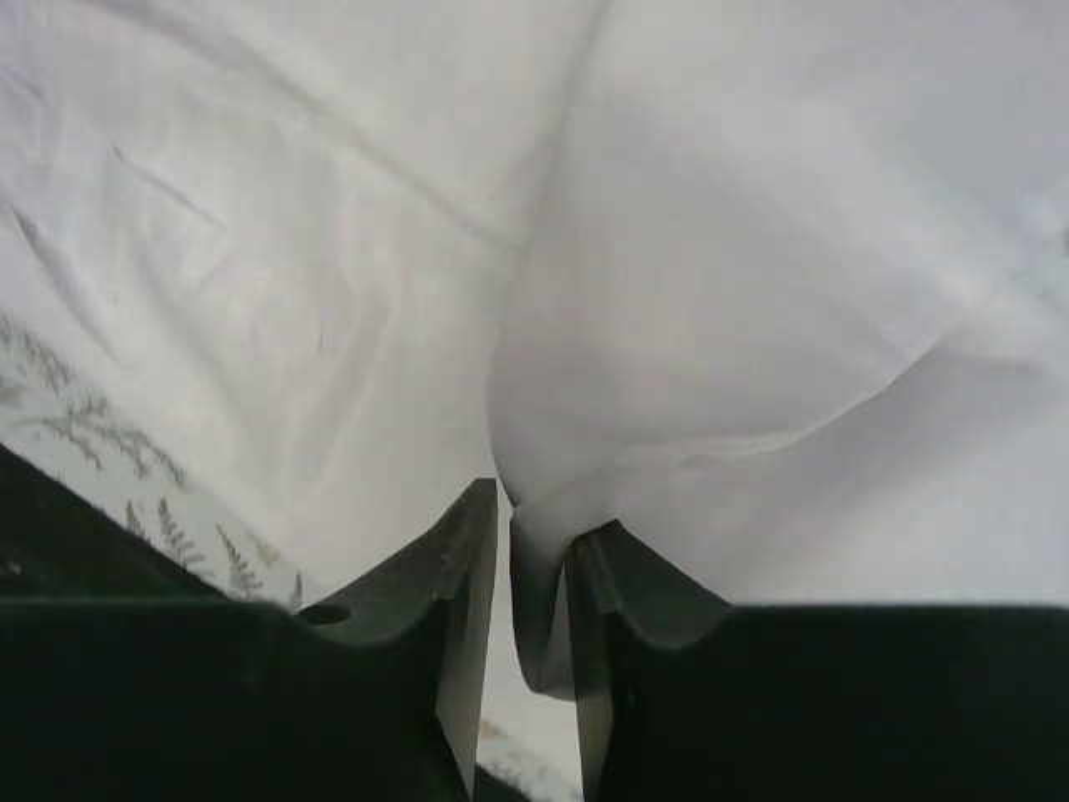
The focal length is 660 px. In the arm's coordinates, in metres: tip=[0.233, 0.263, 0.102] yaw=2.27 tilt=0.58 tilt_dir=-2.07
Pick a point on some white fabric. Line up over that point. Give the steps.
White fabric: pixel (799, 187)
Spot straight below the gripper: (585, 394)
Gap right in the picture ≈ 0.058 m
Gap up in the picture ≈ 0.066 m
Picture right, in the arm's axes = (cos(yaw), sin(yaw)) = (cos(2.27), sin(2.27)) = (-0.644, 0.765)
Picture up, in the arm's axes = (-sin(yaw), cos(yaw)) = (-0.765, -0.644)
Move = gap right × picture right + gap up × picture up = 0.058 × (-0.644, 0.765) + 0.066 × (-0.765, -0.644) = (-0.088, 0.002) m
New position = tip + move = (0.233, 0.263) + (-0.088, 0.002) = (0.145, 0.265) m
Distance to move = √((-0.088)² + 0.002²) = 0.088 m
Lined up before the move (within 0.02 m)? 0.088 ≥ 0.02, so no
